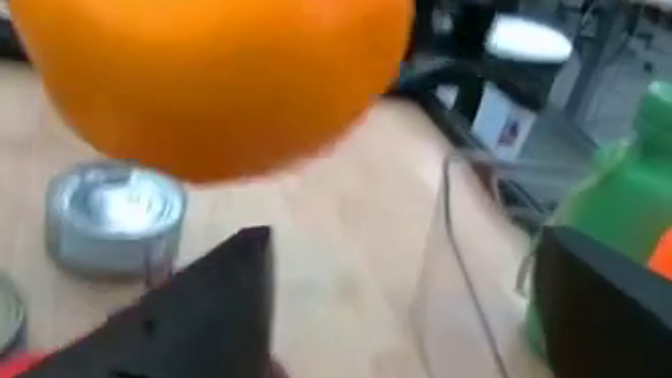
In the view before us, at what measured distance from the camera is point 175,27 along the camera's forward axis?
0.100m

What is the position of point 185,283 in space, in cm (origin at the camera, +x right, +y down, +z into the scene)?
(-1.9, 1.2, 8.3)

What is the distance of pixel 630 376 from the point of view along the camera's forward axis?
0.078 m

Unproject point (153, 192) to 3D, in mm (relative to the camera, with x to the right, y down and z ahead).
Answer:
(-119, 2, 431)

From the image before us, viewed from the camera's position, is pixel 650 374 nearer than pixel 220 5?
Yes

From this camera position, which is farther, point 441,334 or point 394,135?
point 394,135

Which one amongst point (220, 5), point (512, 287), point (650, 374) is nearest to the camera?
point (650, 374)

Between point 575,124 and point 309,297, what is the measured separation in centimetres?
280.9

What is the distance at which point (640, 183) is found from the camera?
364 mm

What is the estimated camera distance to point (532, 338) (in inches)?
17.17

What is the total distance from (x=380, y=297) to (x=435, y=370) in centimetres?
6.6

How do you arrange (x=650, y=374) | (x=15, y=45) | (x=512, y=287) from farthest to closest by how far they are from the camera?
(x=15, y=45)
(x=512, y=287)
(x=650, y=374)

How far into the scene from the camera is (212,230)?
0.463m

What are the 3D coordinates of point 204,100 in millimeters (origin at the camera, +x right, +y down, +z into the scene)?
(-21, -14, 105)

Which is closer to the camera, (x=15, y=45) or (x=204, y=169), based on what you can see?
(x=204, y=169)

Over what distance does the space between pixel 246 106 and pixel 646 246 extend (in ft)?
1.075

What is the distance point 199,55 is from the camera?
10.1 centimetres

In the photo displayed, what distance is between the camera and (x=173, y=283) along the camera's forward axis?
8.3 cm

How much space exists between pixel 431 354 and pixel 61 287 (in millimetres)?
222

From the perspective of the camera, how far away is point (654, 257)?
324 mm

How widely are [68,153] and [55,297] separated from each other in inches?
6.38

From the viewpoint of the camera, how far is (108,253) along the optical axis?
38.9 centimetres

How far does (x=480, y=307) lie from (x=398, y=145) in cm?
23.5
